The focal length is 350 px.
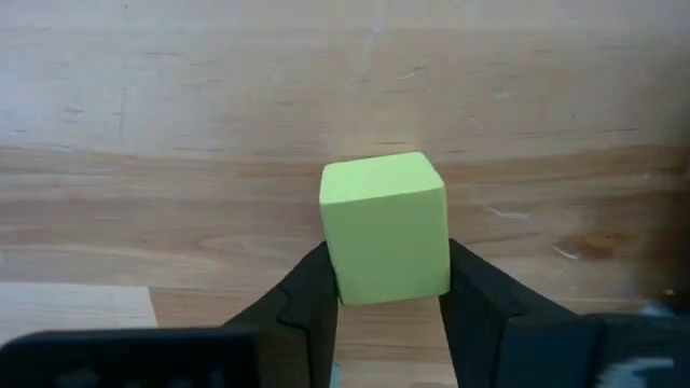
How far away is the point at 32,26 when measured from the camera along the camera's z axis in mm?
97

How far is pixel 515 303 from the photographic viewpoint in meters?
0.066

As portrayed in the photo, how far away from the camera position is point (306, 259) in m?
0.092

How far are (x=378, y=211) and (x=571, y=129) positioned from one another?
0.205 feet

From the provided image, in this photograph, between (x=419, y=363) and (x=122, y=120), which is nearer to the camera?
(x=122, y=120)

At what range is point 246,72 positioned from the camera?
0.098 meters

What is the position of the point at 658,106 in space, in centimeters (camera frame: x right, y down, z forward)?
(8.4, -2.4, 9.5)

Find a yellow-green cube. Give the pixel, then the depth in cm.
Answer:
(385, 225), 8.4 cm

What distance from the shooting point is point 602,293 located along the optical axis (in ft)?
0.386

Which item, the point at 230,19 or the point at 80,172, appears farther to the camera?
the point at 80,172

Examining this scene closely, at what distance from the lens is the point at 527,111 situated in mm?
98

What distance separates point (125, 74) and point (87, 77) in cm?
1.2

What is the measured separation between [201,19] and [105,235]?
0.082 metres

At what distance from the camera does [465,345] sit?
78 millimetres

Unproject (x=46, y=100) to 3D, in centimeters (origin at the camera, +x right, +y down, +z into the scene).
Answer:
(-9.3, -2.9, 10.5)

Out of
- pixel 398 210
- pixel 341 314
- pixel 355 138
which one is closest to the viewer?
pixel 398 210

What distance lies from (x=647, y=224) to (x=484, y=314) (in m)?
0.079

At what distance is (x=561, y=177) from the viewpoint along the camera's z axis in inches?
4.10
